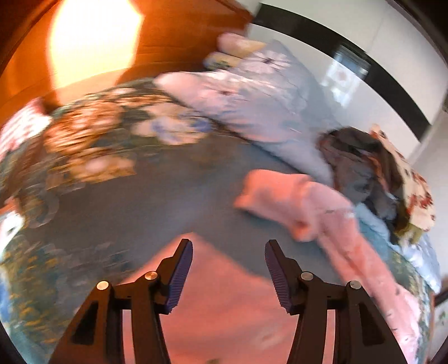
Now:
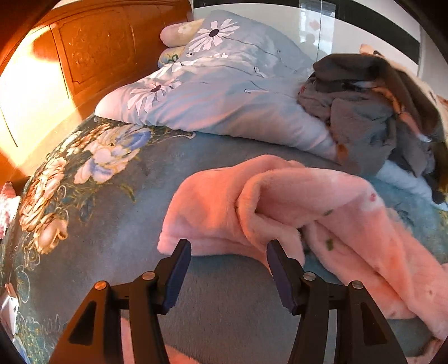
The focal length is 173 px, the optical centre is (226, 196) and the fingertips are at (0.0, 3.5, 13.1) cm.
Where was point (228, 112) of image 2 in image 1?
[278, 140]
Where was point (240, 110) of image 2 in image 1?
[286, 142]
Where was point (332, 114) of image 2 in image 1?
[339, 165]
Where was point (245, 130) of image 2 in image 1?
[285, 155]
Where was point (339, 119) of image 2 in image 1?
[342, 169]
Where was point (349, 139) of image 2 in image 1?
[344, 182]
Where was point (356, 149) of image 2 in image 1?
[347, 190]
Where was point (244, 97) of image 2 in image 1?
[289, 133]
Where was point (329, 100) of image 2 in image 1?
[339, 155]
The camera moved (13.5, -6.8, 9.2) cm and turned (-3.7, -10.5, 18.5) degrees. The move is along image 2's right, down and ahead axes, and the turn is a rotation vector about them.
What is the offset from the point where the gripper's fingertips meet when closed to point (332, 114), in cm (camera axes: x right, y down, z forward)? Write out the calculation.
Same point in image 1: (339, 165)
Lens distortion: too large to triangulate
Depth ≈ 20.3 cm
Right of the camera ≈ 16.0 cm
Down from the camera ≈ -12.4 cm
From the fingertips = (right, down, depth) - fingertips = (16.0, -12.4, 20.3) - (0.0, 3.5, 13.1) = (16.0, -15.9, 7.2) cm
Between the fingers? no
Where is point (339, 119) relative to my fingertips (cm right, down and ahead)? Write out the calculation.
Same point in image 1: (342, 169)
Lens distortion: too large to triangulate
Depth ≈ 19.5 cm
Right of the camera ≈ 16.5 cm
Down from the camera ≈ -11.3 cm
From the fingertips = (right, down, depth) - fingertips = (16.5, -11.3, 19.5) - (0.0, 3.5, 13.1) = (16.5, -14.8, 6.4) cm
Between the fingers? no
